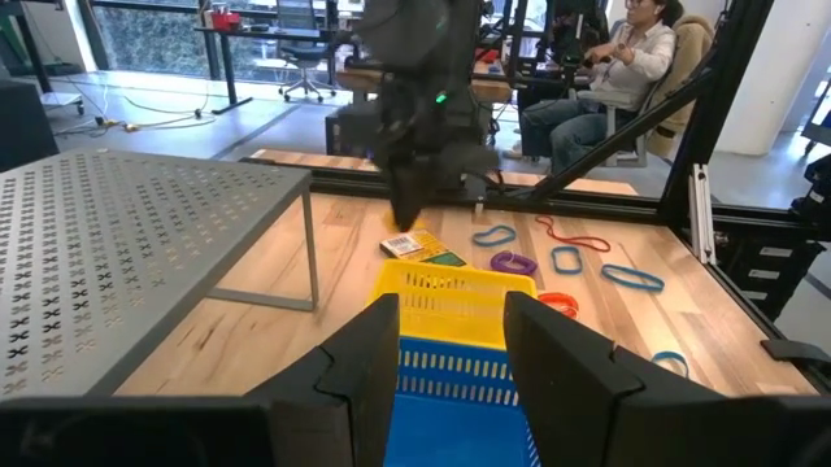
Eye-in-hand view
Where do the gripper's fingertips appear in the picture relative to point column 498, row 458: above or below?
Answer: above
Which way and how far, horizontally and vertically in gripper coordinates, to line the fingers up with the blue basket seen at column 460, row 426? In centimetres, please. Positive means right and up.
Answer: 2.3, -19.8
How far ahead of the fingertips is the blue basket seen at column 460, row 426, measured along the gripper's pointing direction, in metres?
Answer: 0.164
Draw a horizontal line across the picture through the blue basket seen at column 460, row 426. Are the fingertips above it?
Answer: yes
